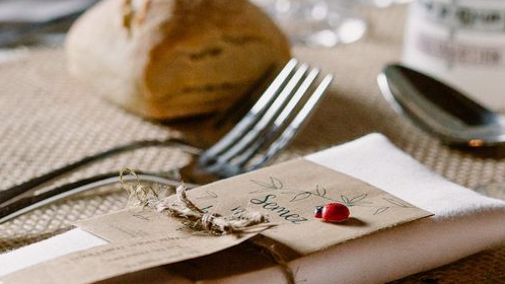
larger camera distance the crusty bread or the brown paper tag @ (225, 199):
The crusty bread.
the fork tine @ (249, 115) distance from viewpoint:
0.557 m.
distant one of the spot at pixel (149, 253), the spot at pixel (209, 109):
The spot at pixel (209, 109).
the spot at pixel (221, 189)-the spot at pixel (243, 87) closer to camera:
The spot at pixel (221, 189).
